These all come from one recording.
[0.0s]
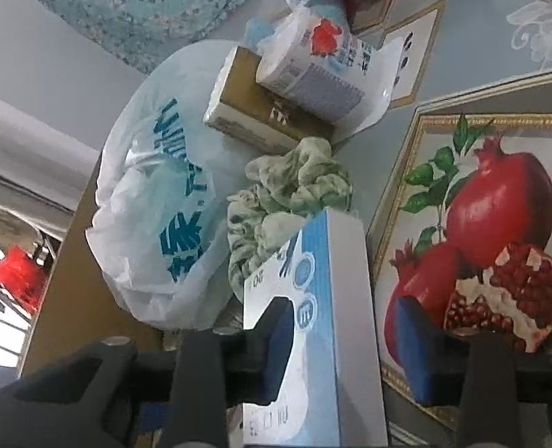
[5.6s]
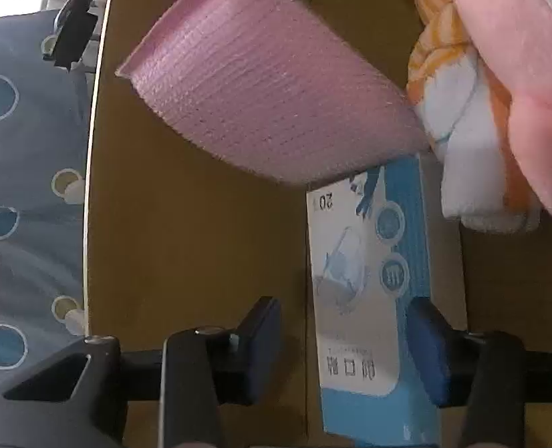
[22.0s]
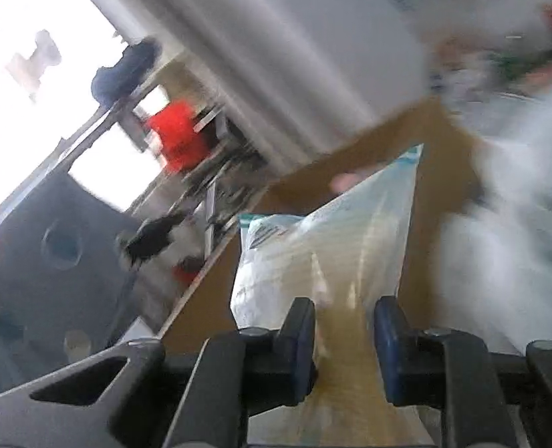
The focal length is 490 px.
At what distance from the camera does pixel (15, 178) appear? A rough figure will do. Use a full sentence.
The camera is separated from pixel (15, 178) by 2.59 metres.

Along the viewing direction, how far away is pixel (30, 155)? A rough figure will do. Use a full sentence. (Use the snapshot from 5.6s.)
From the lens, pixel (30, 155) is about 2.10 metres away.

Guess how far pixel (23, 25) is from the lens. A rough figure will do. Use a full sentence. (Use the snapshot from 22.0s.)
From where the picture was taken, pixel (23, 25) is about 2.62 metres away.

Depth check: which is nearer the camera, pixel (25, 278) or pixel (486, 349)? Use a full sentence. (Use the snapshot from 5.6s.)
Of pixel (25, 278) and pixel (486, 349), the lower depth value goes to pixel (486, 349).

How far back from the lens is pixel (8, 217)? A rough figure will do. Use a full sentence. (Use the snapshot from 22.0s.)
As far as I can tell, pixel (8, 217) is 2.38 metres from the camera.

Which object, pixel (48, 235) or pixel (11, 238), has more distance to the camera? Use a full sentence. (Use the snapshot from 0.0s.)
Checking pixel (48, 235) against pixel (11, 238), the farther from the camera turns out to be pixel (11, 238).

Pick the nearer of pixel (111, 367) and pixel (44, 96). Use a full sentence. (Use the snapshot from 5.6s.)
Checking pixel (111, 367) against pixel (44, 96), the one with less depth is pixel (111, 367).

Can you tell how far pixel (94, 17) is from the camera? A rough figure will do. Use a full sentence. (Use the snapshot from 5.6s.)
The estimated depth of pixel (94, 17) from the camera is 1.68 metres.

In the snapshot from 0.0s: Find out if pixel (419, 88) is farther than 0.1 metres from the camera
yes

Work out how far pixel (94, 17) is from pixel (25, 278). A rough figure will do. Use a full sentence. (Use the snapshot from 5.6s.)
From pixel (94, 17) to pixel (25, 278) it is 1.27 metres.

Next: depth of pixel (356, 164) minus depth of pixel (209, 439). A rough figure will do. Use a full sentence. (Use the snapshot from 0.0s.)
Along the optical axis, pixel (356, 164) lies beyond pixel (209, 439) by 0.20 metres.

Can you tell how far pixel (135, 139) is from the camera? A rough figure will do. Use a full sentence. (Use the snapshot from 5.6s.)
The camera sees pixel (135, 139) at a depth of 0.23 metres.

